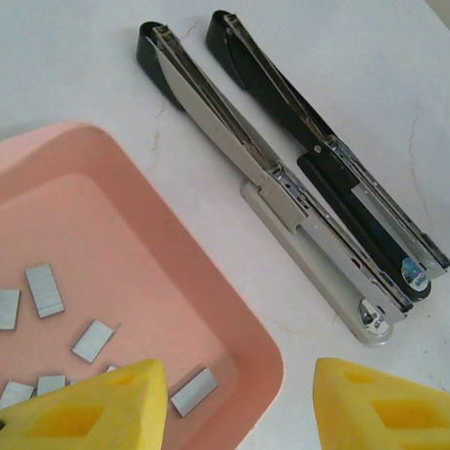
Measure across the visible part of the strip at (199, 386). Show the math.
True size: about 2.6 cm
Endpoints: (176, 408), (213, 375)
Size in pixels = sqrt((213 - 176)^2 + (408 - 375)^2) = 50 px
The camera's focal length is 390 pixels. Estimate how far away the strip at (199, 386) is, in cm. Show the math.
Depth = focal length * true size / size in pixels = 390 * 2.6 / 50 = 20.3 cm
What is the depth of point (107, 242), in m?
0.228
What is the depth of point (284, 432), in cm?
22.8
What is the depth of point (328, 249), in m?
0.266
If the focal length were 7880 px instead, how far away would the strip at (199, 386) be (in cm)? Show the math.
Depth = focal length * true size / size in pixels = 7880 * 2.6 / 50 = 409.8 cm
